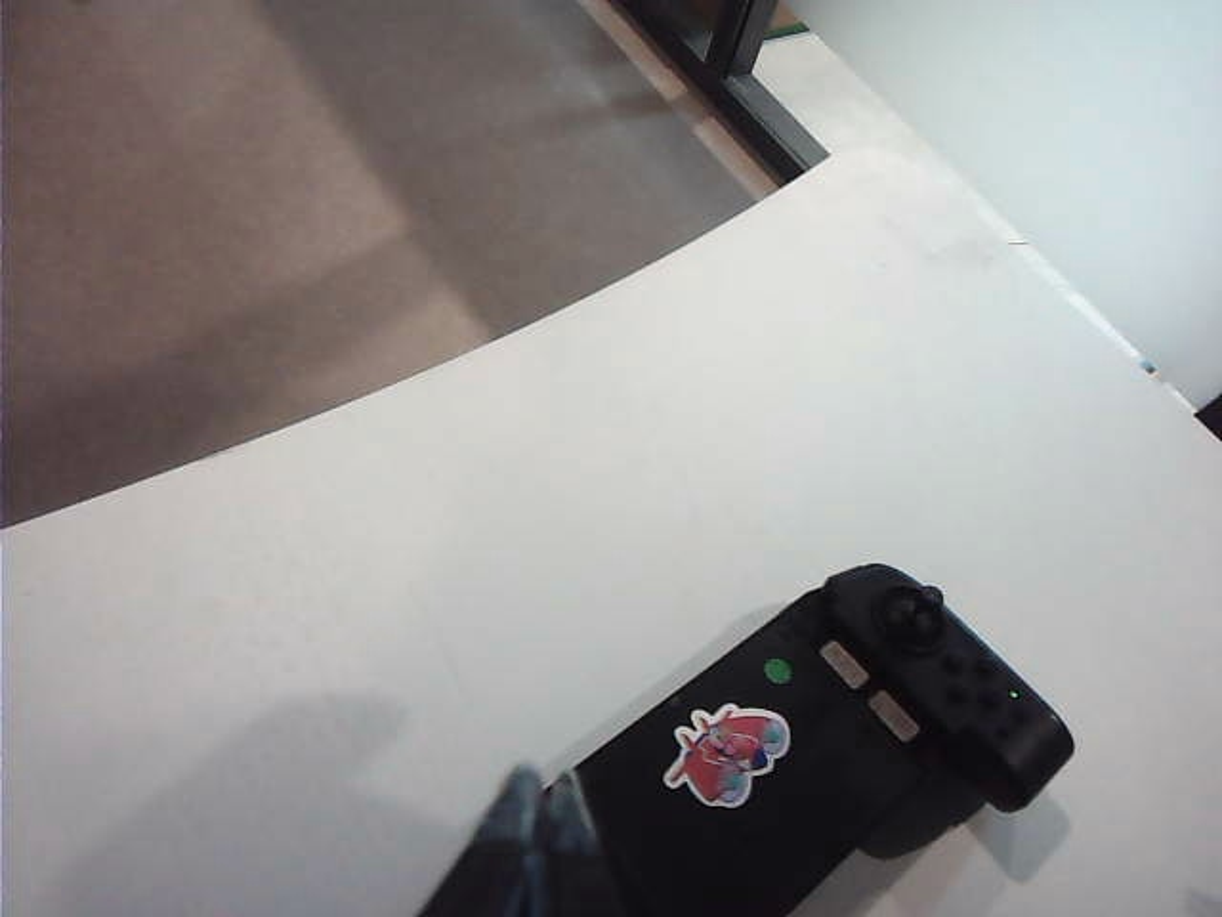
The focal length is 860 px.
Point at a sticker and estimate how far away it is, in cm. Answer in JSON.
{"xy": [726, 751], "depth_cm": 31.0}
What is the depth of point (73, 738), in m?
0.282
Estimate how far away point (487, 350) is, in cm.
41.1
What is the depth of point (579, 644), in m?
0.348
